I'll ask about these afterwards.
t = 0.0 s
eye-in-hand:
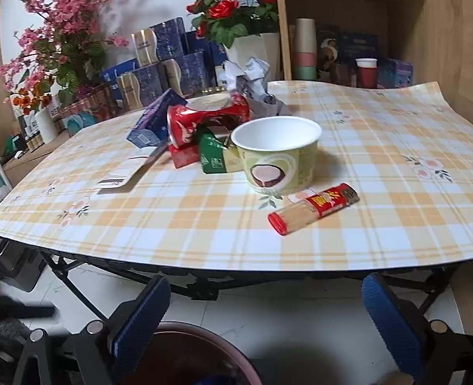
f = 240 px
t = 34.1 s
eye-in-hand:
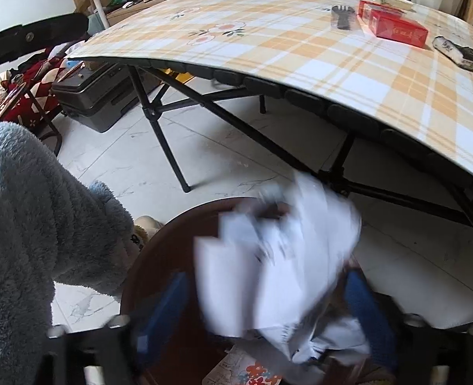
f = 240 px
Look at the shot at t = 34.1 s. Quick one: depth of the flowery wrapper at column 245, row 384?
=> Approximately 23.1 centimeters.
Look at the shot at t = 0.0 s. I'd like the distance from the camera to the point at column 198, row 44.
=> Estimated at 80.8 centimeters.
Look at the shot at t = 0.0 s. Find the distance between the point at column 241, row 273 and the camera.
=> 16.6 centimeters or so.
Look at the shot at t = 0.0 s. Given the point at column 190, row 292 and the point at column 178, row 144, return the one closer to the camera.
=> Looks like the point at column 178, row 144.
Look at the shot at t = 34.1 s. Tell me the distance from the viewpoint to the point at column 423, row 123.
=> Roughly 9.7 centimeters from the viewpoint.
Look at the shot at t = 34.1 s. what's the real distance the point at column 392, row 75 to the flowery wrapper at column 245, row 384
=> Around 35.3 centimeters.
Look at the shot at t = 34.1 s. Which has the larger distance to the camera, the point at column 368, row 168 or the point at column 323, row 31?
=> The more distant is the point at column 368, row 168.
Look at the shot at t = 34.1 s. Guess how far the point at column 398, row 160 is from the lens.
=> About 65.6 centimeters from the camera.
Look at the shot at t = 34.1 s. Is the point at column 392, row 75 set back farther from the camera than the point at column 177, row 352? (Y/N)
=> N
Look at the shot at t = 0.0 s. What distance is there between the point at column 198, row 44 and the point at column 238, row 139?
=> approx 80.0 centimeters
